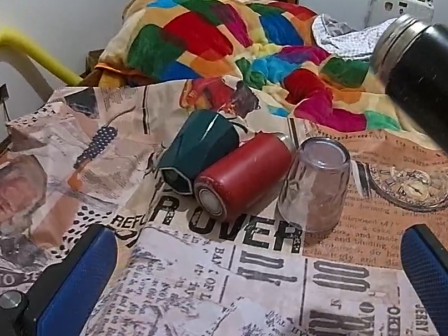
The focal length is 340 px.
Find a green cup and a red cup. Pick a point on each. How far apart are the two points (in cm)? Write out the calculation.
Green cup: at (197, 156), depth ≈ 36.9 cm
Red cup: at (245, 176), depth ≈ 35.4 cm
Difference across the image ≈ 5.6 cm
Depth difference = 36.9 - 35.4 = 1.5 cm
Straight-line distance = √(difference across the image² + depth difference²) = √(5.6² + 1.5²) = 5.8 cm
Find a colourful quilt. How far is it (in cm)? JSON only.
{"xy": [236, 45], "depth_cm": 86.8}
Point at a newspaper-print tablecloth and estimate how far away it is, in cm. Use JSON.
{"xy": [258, 301], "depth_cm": 28.8}
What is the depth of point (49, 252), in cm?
36.7
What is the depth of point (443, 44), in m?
0.168
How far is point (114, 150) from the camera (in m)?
0.605
